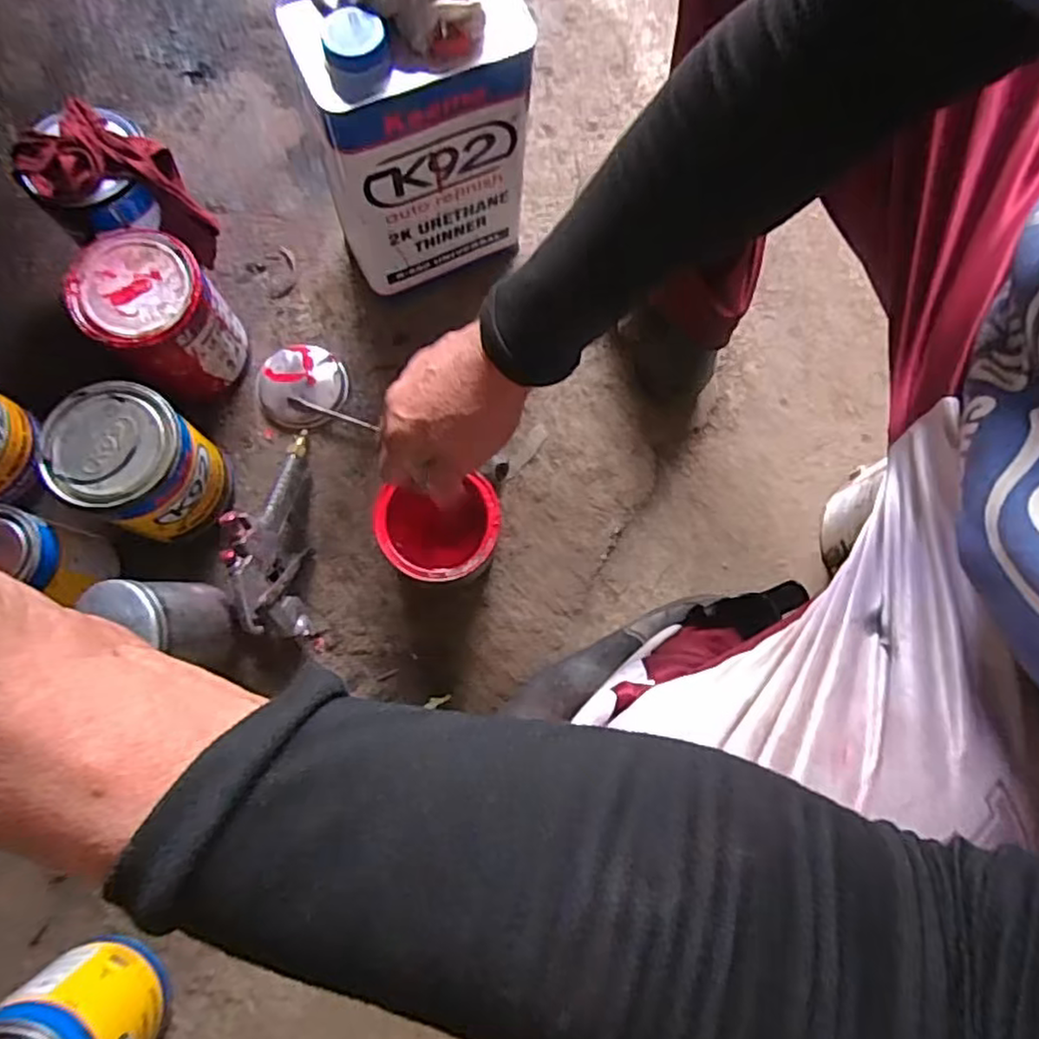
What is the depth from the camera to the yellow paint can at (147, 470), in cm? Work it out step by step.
Edge pixels: (37, 463), (228, 464)
Physical size across the view ≈ 16.4 cm
Size in pixels = √((228 − 37)² + (464 − 463)²) = 191 px
Focal length ≈ 680 px
Distance from the camera = focal length × physical size / size in pixels = 680 × 16.4 / 191 = 58.4 cm
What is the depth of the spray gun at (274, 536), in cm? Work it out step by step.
Edge pixels: (300, 433), (309, 641)
Physical size across the view ≈ 18.4 cm
Size in pixels = √((309 − 300)² + (641 − 433)²) = 208 px
Distance from the camera = focal length × physical size / size in pixels = 680 × 18.4 / 208 = 60.2 cm
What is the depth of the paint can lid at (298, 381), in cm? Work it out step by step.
Edge pixels: (256, 388), (349, 388)
Physical size across the view ≈ 9.2 cm
Size in pixels = 349 − 256 = 93 px
Distance from the camera = focal length × physical size / size in pixels = 680 × 9.2 / 93 = 67.3 cm
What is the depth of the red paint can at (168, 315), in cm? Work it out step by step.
Edge pixels: (77, 253), (245, 371)
Physical size across the view ≈ 18.6 cm
Size in pixels = √((245 − 77)² + (371 − 253)²) = 205 px
Distance from the camera = focal length × physical size / size in pixels = 680 × 18.6 / 205 = 61.7 cm
